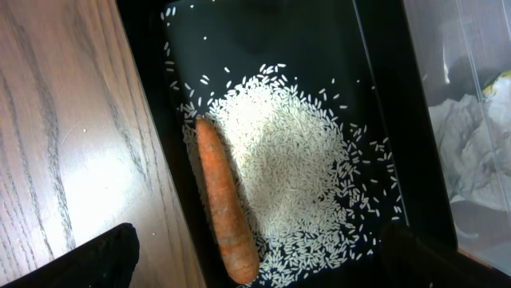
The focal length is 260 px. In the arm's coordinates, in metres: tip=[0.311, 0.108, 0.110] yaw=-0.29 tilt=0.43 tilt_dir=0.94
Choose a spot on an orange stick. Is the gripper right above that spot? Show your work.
Orange stick: pixel (227, 211)
Where the gripper would land: (235, 182)
Error right in the image ≈ -0.007 m
Error up in the image ≈ -0.020 m
Image right, in the arm's axes = (cos(yaw), sin(yaw)) = (cos(-0.29), sin(-0.29)) = (0.958, -0.286)
Image up, in the arm's axes = (-sin(yaw), cos(yaw)) = (0.286, 0.958)
Move = error right × image right + error up × image up = -0.007 × (0.958, -0.286) + (-0.020) × (0.286, 0.958) = (-0.012, -0.017) m
Goal = tip + move = (0.311, 0.108) + (-0.012, -0.017) = (0.299, 0.091) m
Distance to move = √((-0.012)² + (-0.017)²) = 0.021 m
Lined up (within 0.02 m)? 0.021 ≥ 0.02, so no
